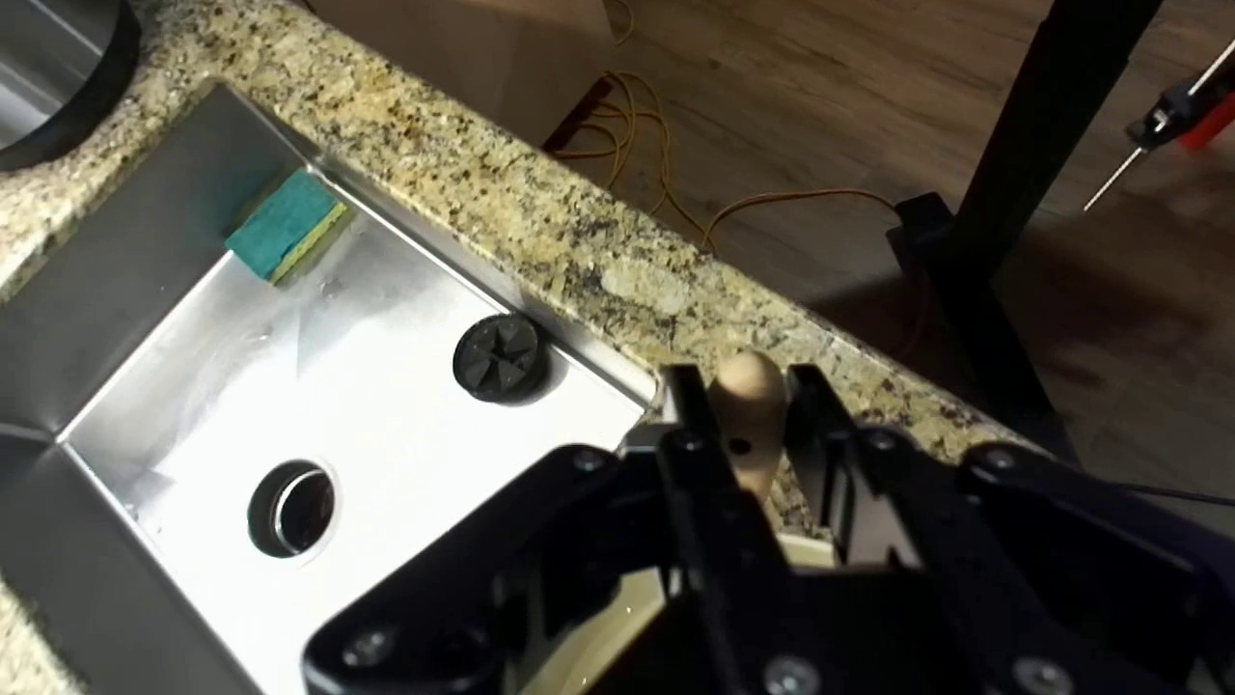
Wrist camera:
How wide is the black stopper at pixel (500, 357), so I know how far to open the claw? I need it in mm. 88 millimetres
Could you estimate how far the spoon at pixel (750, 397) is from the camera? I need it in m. 0.16 metres
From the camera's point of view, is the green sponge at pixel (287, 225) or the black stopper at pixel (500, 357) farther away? the green sponge
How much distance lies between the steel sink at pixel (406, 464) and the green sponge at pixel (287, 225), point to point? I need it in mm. 288 millimetres
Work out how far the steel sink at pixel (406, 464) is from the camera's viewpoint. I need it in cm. 65 centimetres
